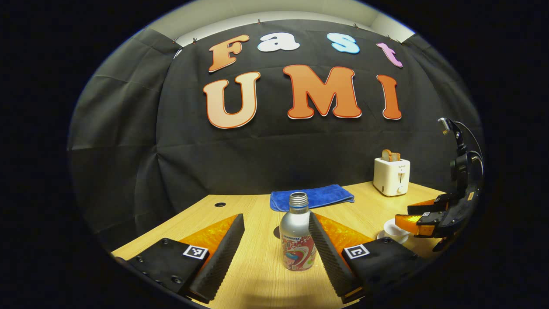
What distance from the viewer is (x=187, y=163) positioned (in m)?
0.626

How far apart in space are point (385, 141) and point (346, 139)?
0.228 meters

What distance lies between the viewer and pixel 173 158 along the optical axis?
601mm

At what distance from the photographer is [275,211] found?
0.467 meters

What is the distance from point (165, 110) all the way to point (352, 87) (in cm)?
99.5

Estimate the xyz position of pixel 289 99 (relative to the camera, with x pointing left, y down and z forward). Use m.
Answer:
(-0.065, -0.270, 0.564)

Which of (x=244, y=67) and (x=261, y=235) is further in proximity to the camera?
(x=244, y=67)

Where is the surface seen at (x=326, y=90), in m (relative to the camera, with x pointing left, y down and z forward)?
(-0.234, -0.330, 0.543)

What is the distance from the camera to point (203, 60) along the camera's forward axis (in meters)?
0.570

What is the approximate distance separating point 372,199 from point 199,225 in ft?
2.129

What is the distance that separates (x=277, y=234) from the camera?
0.329m

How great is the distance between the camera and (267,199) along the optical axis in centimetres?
58.9

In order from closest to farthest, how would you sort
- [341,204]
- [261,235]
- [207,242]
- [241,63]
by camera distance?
[207,242], [261,235], [341,204], [241,63]

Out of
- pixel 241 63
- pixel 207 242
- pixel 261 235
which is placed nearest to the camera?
pixel 207 242

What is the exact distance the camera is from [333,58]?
1.689 feet

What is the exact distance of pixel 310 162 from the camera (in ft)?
2.002

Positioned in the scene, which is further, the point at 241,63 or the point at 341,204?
the point at 241,63

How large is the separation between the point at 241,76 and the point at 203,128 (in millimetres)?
341

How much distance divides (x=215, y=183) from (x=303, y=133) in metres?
0.509

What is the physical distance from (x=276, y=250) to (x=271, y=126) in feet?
1.688

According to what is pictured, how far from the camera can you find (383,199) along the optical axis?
1.324 ft

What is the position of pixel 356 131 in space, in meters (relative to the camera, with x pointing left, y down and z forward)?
(-0.389, -0.124, 0.576)
